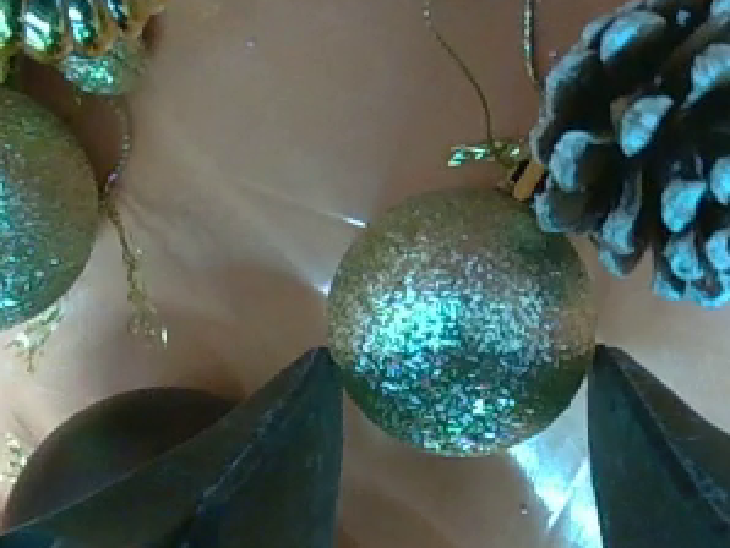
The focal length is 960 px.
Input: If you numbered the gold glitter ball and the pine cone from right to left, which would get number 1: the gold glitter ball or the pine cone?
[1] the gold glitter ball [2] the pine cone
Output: [2] the pine cone
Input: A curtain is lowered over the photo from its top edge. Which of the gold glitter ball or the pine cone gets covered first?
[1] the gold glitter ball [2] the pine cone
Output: [2] the pine cone
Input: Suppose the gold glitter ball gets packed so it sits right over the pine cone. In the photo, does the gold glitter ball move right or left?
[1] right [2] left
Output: [1] right
